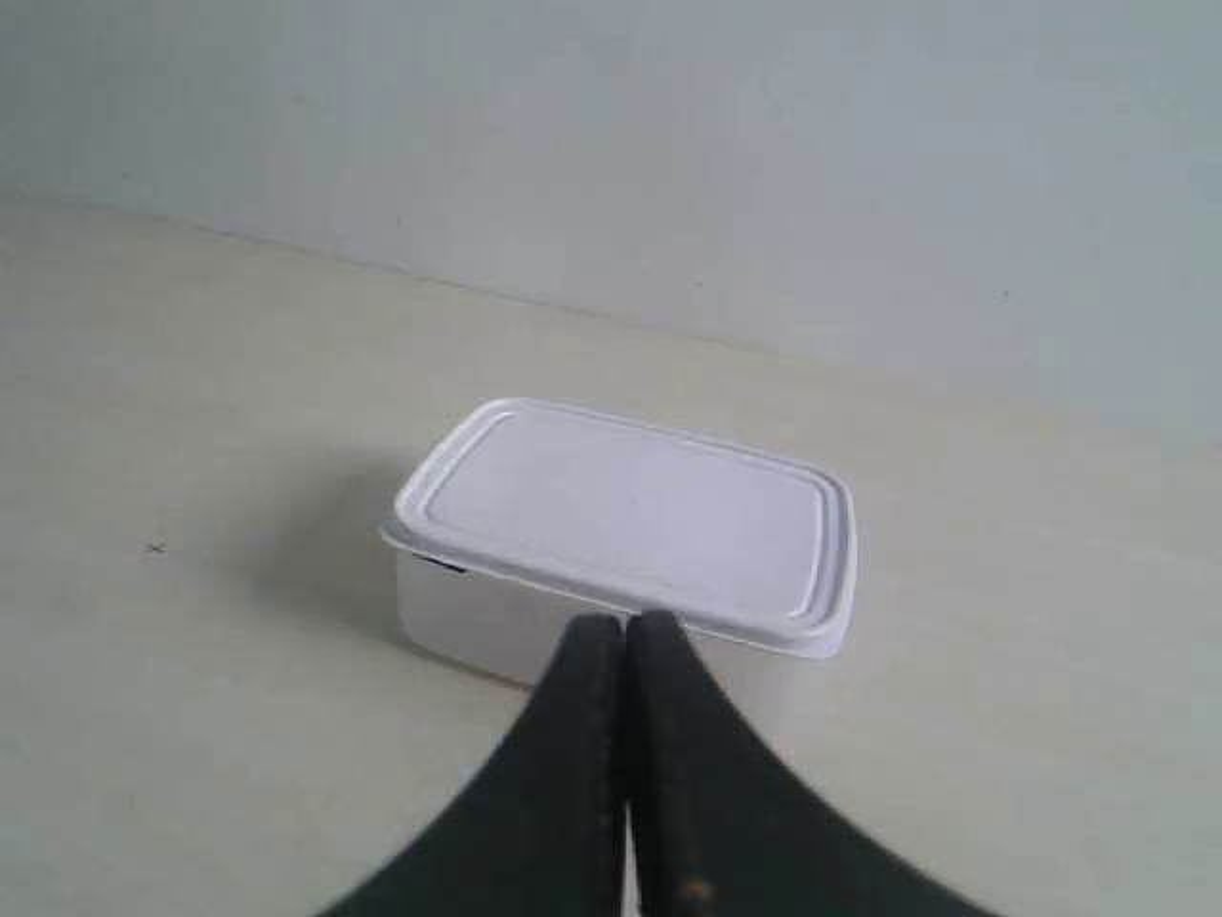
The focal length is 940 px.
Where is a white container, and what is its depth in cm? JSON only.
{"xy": [548, 514], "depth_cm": 37.8}
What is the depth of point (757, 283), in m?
0.69
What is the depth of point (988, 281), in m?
0.65
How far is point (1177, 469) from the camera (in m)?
0.64
